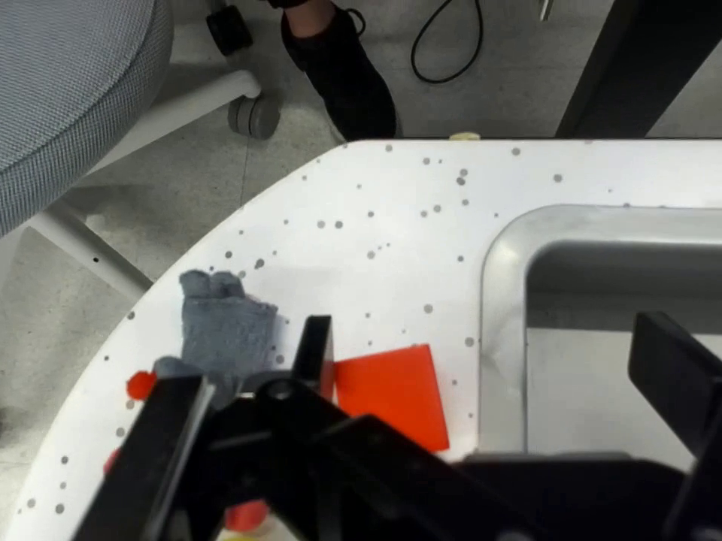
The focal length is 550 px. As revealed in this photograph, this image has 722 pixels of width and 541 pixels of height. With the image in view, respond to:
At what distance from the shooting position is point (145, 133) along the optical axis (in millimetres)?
715

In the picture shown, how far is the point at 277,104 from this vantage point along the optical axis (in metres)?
0.851

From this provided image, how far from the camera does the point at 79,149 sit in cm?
36.8

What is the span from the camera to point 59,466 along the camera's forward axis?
0.648 ft

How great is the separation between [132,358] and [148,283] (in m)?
0.522

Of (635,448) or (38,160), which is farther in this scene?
(38,160)

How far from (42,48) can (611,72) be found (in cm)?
44.8

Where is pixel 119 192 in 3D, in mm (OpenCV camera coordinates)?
(-365, -118, 862)

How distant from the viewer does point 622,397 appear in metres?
0.228

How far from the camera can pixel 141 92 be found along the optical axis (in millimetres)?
383

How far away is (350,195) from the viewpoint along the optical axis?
0.203 metres

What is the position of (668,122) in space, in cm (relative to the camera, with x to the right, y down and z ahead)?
(43.0, -20.7, 75.0)

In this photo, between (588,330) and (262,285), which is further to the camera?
(588,330)

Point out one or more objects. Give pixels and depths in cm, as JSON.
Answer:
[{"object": "grey sink", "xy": [662, 225], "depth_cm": 18.2}, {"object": "worktop", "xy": [361, 225], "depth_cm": 20.0}, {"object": "orange block", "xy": [392, 391], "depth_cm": 15.7}]

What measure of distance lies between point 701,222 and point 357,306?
120mm

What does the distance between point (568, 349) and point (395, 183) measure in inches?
4.26

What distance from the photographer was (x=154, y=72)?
38.9cm

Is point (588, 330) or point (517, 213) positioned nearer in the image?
point (517, 213)
